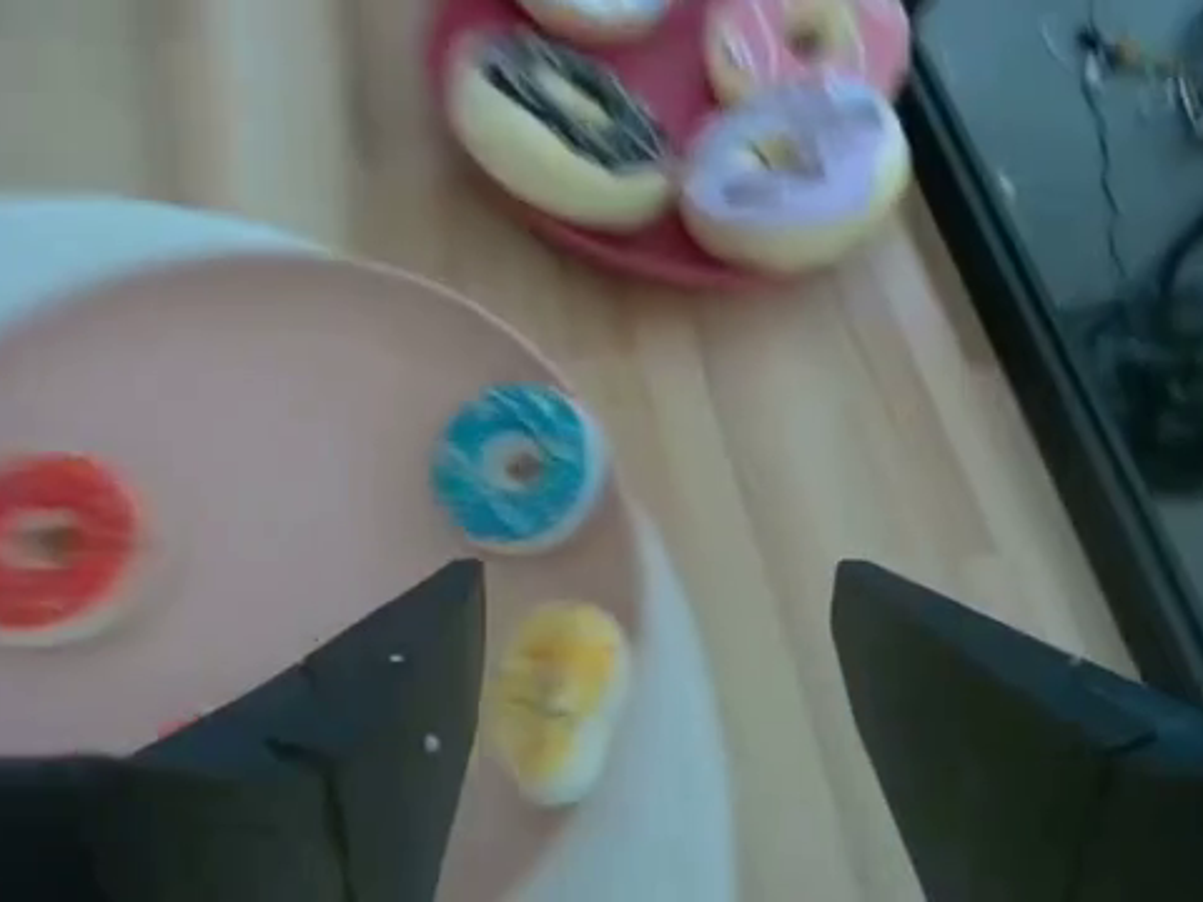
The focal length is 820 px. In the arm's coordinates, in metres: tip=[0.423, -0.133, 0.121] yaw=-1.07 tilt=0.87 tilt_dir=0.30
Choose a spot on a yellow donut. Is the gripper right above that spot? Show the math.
Yellow donut: pixel (555, 690)
Going straight down, the gripper lands at: (552, 716)
Offset right in the image ≈ 0.001 m
Offset up in the image ≈ 0.006 m
Image right, in the arm's axes = (cos(yaw), sin(yaw)) = (cos(-1.07), sin(-1.07)) = (0.480, -0.877)
Image up, in the arm's axes = (-sin(yaw), cos(yaw)) = (0.877, 0.480)
Move = offset right × image right + offset up × image up = 0.001 × (0.480, -0.877) + 0.006 × (0.877, 0.480) = (0.006, 0.002) m
New position = tip + move = (0.423, -0.133) + (0.006, 0.002) = (0.429, -0.131) m
Distance to move = √(0.006² + 0.002²) = 0.006 m
Lined up (within 0.02 m)? 0.006 < 0.02, so yes
